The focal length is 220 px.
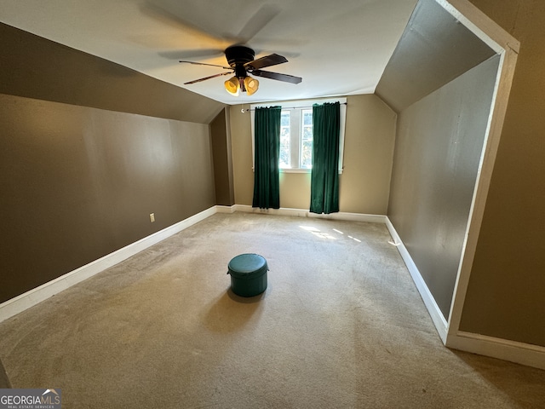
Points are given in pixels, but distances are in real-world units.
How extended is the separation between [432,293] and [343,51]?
7.55 feet

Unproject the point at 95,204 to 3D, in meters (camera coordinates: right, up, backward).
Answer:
(-2.04, 0.00, -2.59)

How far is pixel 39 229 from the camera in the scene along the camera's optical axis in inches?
83.0

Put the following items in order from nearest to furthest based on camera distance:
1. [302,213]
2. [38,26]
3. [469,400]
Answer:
[469,400]
[38,26]
[302,213]

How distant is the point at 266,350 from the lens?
159 centimetres

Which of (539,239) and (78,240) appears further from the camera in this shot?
(78,240)

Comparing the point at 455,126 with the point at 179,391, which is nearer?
the point at 179,391

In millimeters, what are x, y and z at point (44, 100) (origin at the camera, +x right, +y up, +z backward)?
(-2115, 961, -2082)

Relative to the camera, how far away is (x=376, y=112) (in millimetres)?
3793

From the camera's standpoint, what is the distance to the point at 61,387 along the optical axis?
1.35 metres

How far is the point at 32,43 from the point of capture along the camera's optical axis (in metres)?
1.65

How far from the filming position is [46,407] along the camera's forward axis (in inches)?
46.9

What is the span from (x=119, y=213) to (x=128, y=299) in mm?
1225

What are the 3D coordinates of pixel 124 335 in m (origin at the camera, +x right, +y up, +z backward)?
(-1.14, -1.01, -1.74)

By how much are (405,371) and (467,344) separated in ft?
1.75

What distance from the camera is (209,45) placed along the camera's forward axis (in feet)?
6.21

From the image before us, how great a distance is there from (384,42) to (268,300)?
2.50 metres

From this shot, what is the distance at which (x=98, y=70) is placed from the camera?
216cm

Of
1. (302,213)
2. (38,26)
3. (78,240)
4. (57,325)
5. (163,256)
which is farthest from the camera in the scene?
(302,213)

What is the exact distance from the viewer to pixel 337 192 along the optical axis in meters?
4.23

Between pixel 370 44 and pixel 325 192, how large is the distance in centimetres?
261

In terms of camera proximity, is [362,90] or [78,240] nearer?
[78,240]

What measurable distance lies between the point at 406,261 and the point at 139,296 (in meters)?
2.98
